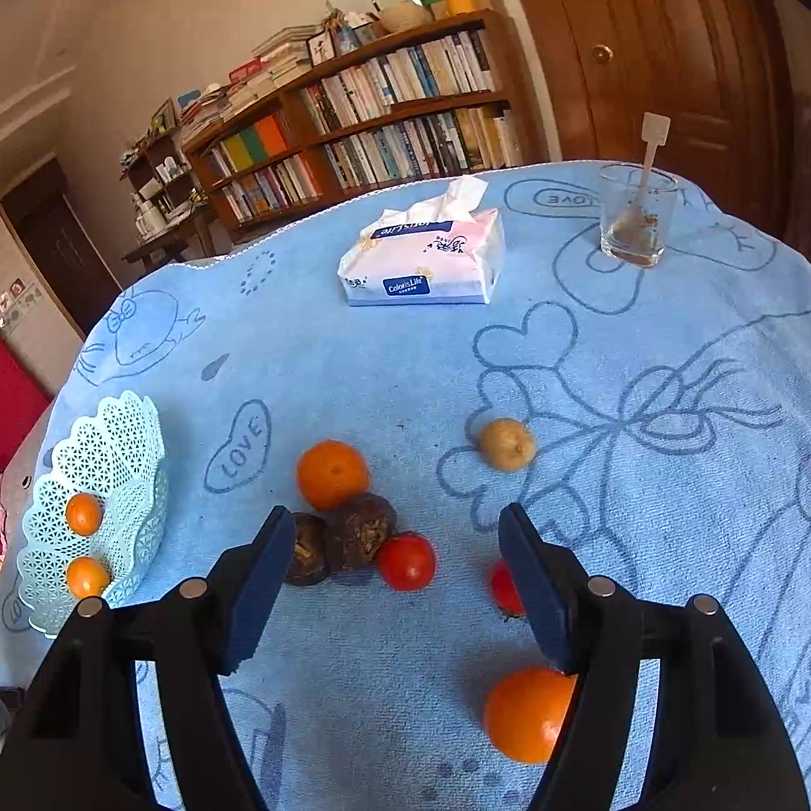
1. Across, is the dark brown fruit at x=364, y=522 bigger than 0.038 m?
No
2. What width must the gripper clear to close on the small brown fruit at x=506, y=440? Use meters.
~0.025 m
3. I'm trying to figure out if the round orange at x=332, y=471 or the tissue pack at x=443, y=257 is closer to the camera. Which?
The round orange
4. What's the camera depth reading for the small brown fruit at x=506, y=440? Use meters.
~0.182 m
